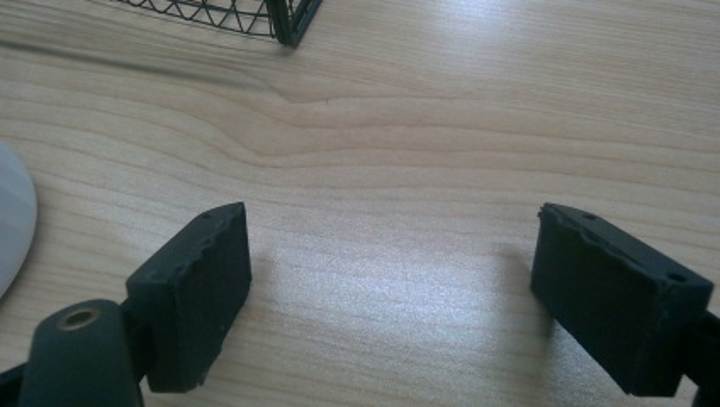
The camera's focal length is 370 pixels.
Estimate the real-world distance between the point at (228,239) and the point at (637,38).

The distance is about 7.1 inches.

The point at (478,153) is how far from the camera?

Somewhere near 5.1 inches.

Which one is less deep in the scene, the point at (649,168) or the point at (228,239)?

That's the point at (228,239).

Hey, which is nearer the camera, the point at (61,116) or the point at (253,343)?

The point at (253,343), it seems.

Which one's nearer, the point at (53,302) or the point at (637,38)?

Going with the point at (53,302).

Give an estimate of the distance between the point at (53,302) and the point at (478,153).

The distance is about 5.4 inches.

